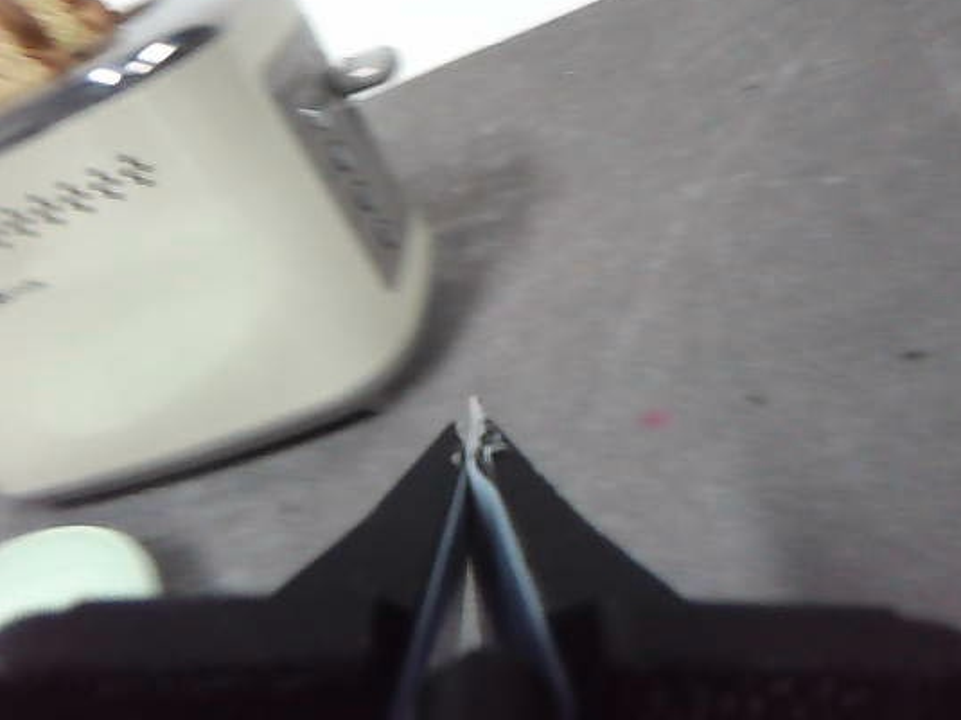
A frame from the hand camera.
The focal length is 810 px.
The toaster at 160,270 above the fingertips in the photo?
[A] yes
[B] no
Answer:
A
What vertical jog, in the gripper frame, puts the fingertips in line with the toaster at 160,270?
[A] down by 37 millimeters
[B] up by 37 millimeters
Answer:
A
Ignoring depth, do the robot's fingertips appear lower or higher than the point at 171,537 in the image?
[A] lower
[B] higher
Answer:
B
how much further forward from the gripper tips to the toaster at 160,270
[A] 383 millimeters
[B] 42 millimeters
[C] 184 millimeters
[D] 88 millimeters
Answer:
C
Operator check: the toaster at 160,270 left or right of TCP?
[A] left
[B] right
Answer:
A
